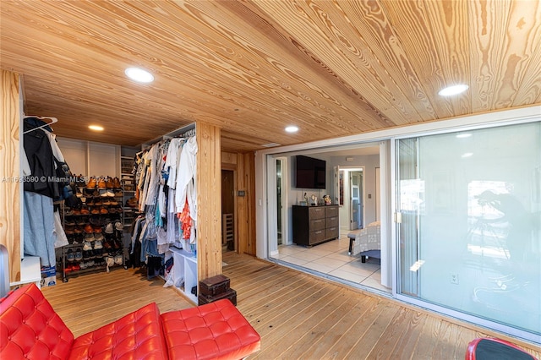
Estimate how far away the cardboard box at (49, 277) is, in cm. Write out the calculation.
Edge pixels: (48, 266), (48, 286)
Real span ≈ 26.4 cm
Span in pixels = 286 - 266 = 20 px
Focal length ≈ 220 px
Distance from the camera = focal length * real span / span in pixels = 220 * 26.4 / 20 = 290.4 cm
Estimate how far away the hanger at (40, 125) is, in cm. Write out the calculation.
Edge pixels: (22, 120), (58, 120)
Real span ≈ 29.7 cm
Span in pixels = 58 - 22 = 36 px
Distance from the camera = focal length * real span / span in pixels = 220 * 29.7 / 36 = 181.5 cm
